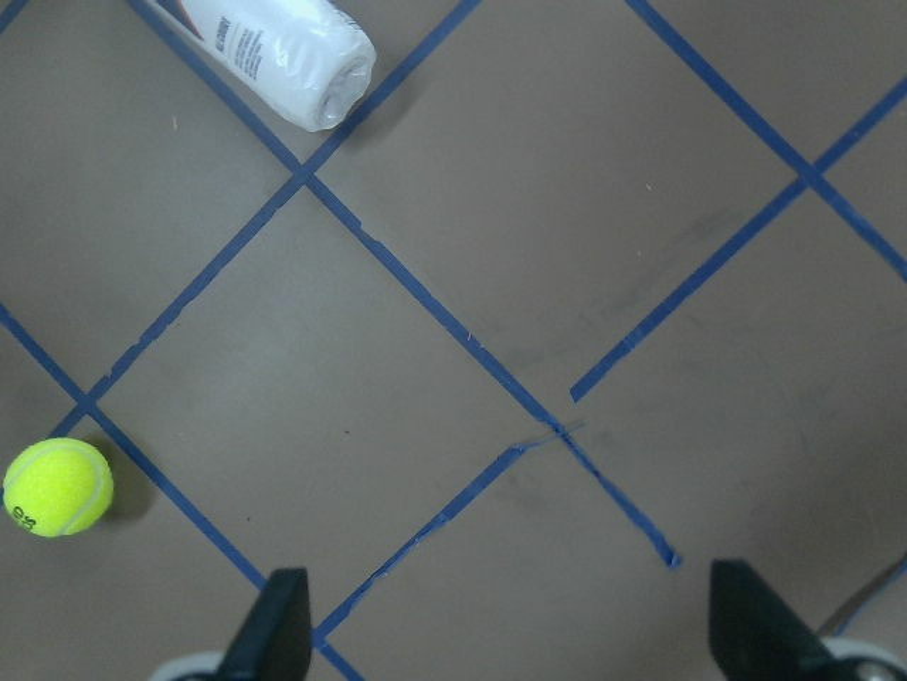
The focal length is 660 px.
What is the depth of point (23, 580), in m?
0.507
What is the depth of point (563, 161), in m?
0.447
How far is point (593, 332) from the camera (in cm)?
45.4
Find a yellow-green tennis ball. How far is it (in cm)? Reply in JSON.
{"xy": [57, 488], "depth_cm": 44.2}
